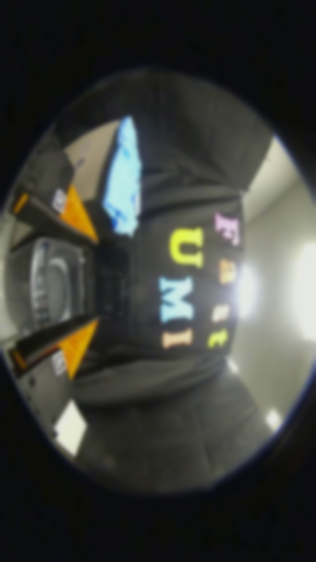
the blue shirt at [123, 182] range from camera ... 302 millimeters
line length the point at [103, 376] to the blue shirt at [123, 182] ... 1163 millimeters
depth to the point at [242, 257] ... 1143 millimeters
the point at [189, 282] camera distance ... 1108 millimeters
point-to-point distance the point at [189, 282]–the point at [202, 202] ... 699 millimeters
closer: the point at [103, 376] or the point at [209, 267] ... the point at [103, 376]
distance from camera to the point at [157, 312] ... 1119 millimeters
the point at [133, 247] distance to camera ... 1051 millimeters
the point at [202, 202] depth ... 985 millimeters
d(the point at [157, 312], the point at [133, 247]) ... 546 millimeters
